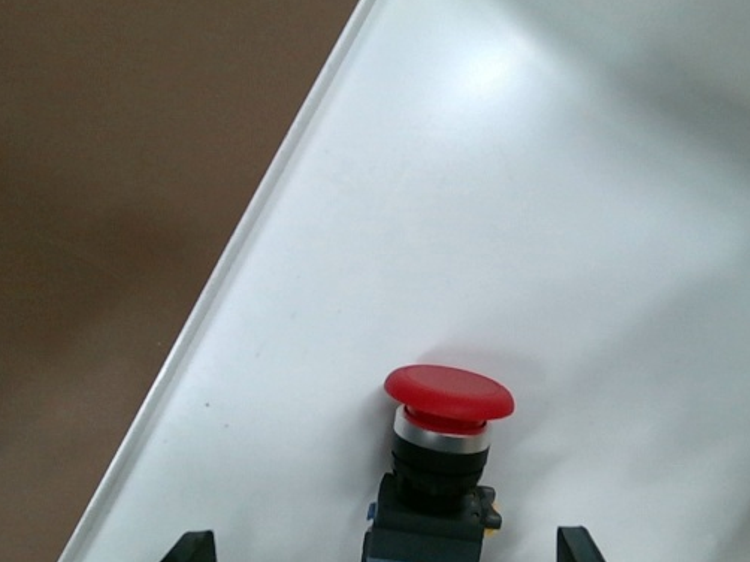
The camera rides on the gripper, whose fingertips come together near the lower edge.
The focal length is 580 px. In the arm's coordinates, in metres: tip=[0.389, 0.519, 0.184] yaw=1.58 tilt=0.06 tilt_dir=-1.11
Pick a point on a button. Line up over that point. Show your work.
Button: pixel (435, 498)
Going straight down, the gripper lands at: (387, 533)
Offset right in the image ~ 0.014 m
Offset up in the image ~ 0.009 m
Image right, in the arm's axes = (cos(yaw), sin(yaw)) = (cos(1.58), sin(1.58)) = (-0.009, 1.000)
Image up, in the arm's axes = (-sin(yaw), cos(yaw)) = (-1.000, -0.009)
Move = offset right * image right + offset up * image up = 0.014 * (-0.009, 1.000) + 0.009 * (-1.000, -0.009) = (-0.009, 0.014) m
Target = tip + move = (0.389, 0.519) + (-0.009, 0.014) = (0.380, 0.533) m
Distance to move = sqrt((-0.009)**2 + 0.014**2) = 0.017 m
Already lined up (within 0.02 m)? 0.017 < 0.02, so yes
